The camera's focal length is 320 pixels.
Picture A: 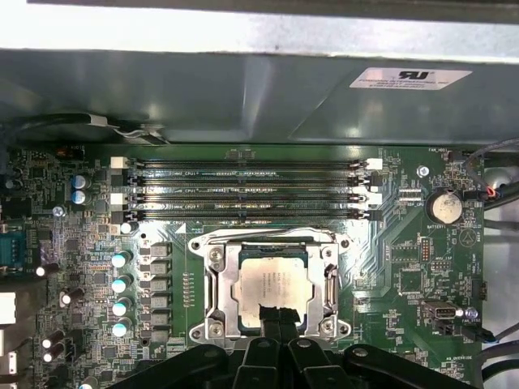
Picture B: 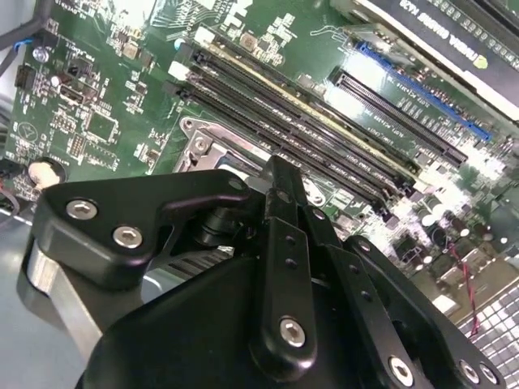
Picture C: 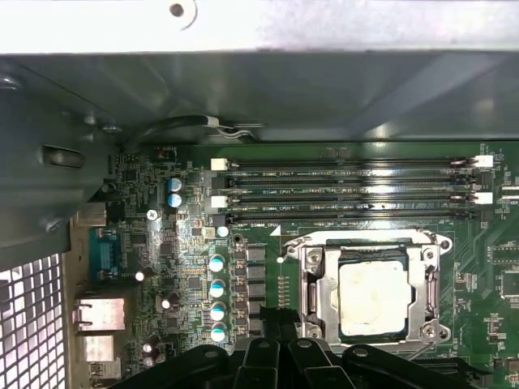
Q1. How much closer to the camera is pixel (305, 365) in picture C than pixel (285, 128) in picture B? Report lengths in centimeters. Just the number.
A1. 9.0

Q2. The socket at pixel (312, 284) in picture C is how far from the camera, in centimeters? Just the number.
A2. 19.1

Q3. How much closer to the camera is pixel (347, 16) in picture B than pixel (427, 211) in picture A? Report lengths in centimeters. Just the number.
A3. 7.2

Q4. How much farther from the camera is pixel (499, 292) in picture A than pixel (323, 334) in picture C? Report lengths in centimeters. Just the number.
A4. 3.9

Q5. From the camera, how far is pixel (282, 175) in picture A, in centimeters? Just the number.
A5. 20.2

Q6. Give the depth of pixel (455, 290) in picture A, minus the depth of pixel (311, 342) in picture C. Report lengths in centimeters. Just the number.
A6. 9.8

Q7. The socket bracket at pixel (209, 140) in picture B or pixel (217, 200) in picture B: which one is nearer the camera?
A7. pixel (217, 200) in picture B

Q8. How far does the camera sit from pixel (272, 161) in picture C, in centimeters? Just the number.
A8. 19.2

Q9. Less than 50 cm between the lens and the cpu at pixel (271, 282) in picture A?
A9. Yes.

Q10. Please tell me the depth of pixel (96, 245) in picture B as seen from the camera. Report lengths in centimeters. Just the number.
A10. 6.7

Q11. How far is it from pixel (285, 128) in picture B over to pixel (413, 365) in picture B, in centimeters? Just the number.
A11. 14.1

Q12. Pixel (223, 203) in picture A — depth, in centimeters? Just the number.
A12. 20.1

